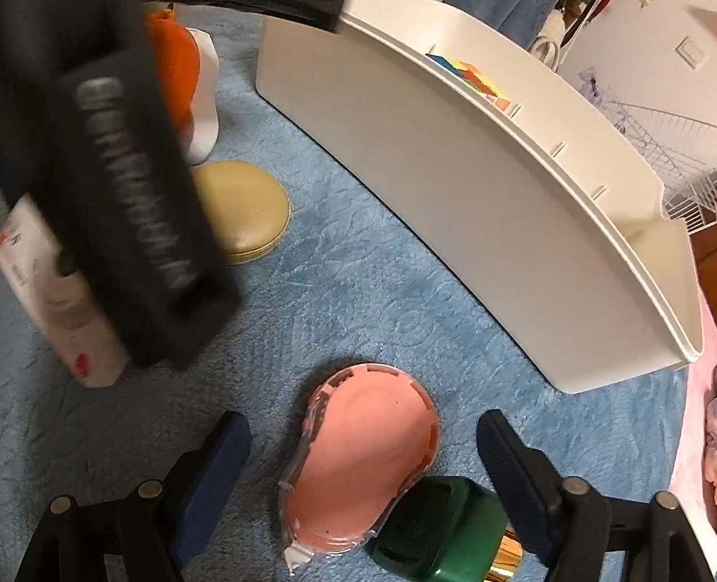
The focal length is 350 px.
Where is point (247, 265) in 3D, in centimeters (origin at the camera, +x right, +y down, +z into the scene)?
(-4.6, -1.1, 14.3)

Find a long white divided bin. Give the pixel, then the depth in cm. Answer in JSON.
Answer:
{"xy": [473, 169], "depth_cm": 13.6}

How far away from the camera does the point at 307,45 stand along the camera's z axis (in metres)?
0.155

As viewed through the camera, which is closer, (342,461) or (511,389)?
(342,461)

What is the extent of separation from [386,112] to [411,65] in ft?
0.098

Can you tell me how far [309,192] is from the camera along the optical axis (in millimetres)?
175

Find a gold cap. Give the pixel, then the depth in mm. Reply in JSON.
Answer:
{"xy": [503, 561], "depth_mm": 81}

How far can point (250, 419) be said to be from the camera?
113 millimetres

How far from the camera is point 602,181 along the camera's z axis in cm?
27.0

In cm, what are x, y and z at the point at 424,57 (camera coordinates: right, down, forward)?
(2.6, -9.7, 11.9)

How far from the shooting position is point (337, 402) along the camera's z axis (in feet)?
0.352

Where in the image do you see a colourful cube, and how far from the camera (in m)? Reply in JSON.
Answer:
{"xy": [468, 73], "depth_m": 0.223}

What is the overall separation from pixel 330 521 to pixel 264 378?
57 mm

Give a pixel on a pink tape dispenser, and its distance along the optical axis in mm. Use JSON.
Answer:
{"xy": [359, 475], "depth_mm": 97}

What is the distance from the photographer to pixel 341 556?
0.097 meters

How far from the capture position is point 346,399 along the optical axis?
0.109m

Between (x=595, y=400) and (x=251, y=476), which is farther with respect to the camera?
(x=595, y=400)

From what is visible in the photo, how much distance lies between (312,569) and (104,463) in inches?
3.19

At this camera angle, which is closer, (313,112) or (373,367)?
(373,367)

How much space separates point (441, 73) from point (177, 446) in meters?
0.170

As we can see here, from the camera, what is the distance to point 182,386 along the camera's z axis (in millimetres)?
110
